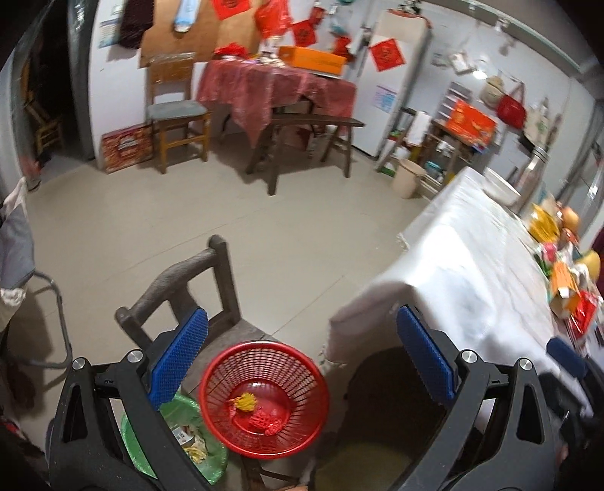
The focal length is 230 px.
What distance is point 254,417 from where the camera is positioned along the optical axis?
1.256 ft

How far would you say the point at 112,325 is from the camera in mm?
623

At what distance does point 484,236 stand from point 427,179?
204.2 cm

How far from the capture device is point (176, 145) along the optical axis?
1361 mm

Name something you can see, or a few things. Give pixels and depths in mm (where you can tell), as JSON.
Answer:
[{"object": "dark wooden chair", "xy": [226, 283], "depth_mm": 460}, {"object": "red mesh basket", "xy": [264, 397]}, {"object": "bench", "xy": [310, 119], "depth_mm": 1406}, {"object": "beige bucket", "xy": [408, 178], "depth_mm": 1805}, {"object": "red-covered table", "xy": [272, 91], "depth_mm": 1080}]

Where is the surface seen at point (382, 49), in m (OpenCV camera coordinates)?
(0.841, -2.008, 1.705)

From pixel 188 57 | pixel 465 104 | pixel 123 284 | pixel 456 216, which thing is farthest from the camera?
pixel 465 104

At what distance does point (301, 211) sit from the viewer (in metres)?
1.395

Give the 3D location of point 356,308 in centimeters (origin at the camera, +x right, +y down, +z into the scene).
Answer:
(6.1, 7.5, 25.0)

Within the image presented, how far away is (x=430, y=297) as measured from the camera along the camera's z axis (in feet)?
0.498

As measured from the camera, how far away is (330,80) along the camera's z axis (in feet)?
4.228

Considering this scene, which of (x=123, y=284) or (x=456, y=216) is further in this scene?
(x=123, y=284)

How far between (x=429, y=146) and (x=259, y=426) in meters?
2.320

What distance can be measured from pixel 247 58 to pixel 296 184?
1.146m

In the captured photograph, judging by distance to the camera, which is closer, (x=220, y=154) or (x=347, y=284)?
(x=347, y=284)

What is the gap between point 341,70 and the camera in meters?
1.250

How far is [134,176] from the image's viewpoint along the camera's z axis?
1.279 metres

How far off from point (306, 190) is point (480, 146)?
165.9 centimetres
